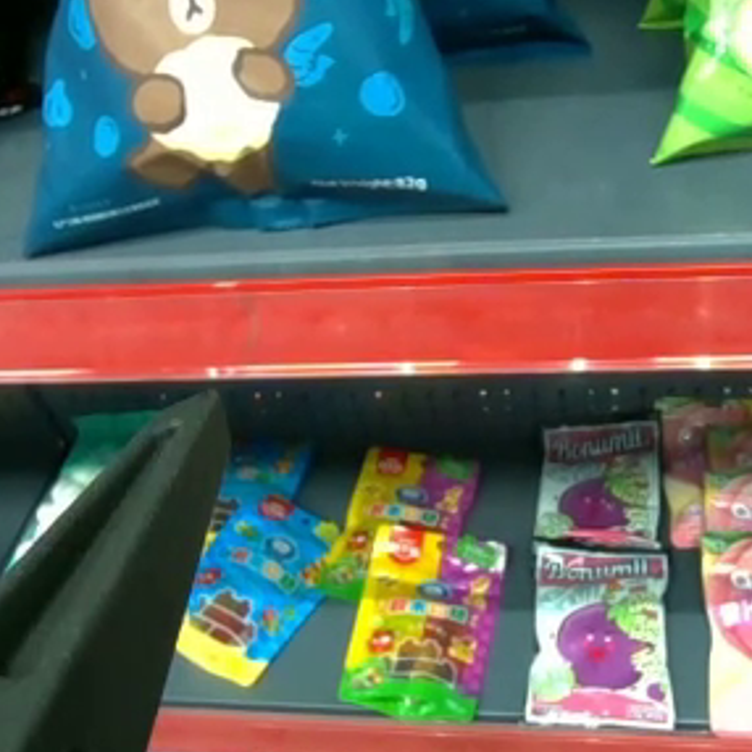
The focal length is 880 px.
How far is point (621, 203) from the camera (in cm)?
35.6
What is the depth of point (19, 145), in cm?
47.3
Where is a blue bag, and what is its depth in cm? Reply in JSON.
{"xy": [251, 111], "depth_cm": 32.7}
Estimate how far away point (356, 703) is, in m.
0.639
